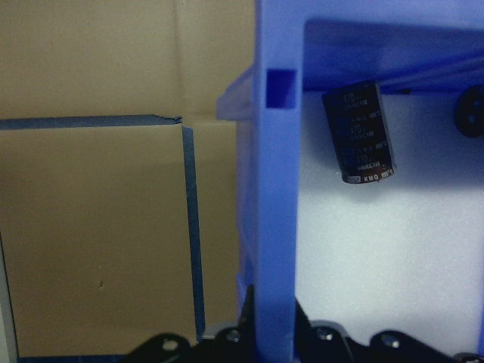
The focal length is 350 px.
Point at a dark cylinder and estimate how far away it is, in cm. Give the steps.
Pixel: (359, 132)
Edge pixels: (348, 86), (370, 181)
Size in the image = √((370 − 348)² + (181 − 86)²) = 98 px
Physical size ≈ 6.2 cm
Distance = focal length × physical size / size in the image = 350 × 6.2 / 98 = 22.1 cm
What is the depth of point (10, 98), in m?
0.323
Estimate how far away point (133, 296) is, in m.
0.351
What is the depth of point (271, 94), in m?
0.104
